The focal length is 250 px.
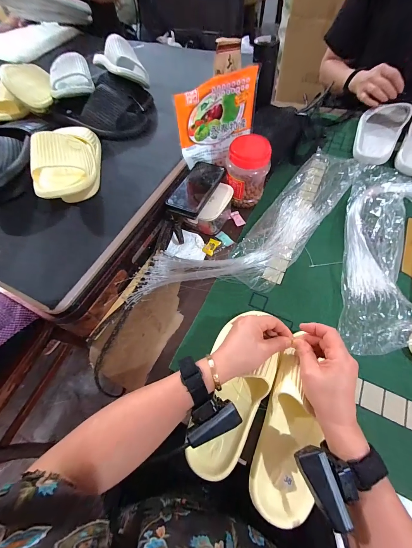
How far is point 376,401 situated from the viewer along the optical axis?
0.376 metres

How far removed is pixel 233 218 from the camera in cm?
57.9

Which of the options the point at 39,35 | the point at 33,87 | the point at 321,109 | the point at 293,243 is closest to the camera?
the point at 293,243

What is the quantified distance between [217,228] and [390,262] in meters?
0.342

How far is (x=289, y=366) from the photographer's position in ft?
1.191

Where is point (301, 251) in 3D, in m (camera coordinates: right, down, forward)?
(0.195, -0.047, 0.503)

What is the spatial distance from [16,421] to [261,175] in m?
1.001

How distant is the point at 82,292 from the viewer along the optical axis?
0.412 m

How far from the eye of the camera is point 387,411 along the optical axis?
0.370 meters

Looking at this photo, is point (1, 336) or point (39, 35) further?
point (39, 35)

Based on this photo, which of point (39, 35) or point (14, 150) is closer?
point (14, 150)

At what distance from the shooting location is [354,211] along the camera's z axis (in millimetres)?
529

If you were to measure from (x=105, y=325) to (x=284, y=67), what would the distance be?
2025 mm

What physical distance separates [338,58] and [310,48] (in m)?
0.982

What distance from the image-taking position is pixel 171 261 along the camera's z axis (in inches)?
20.79

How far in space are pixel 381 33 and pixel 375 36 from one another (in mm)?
15

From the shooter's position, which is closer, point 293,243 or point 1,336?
point 293,243

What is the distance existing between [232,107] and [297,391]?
0.545 meters

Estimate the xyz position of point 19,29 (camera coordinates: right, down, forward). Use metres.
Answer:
(-0.833, -1.091, 1.094)

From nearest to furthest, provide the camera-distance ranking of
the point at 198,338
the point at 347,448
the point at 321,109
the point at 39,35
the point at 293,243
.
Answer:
the point at 347,448
the point at 198,338
the point at 293,243
the point at 321,109
the point at 39,35

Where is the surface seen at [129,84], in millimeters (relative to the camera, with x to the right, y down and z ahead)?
(-200, -499, 644)

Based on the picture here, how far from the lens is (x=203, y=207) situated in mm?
527

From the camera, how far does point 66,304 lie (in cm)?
39.5
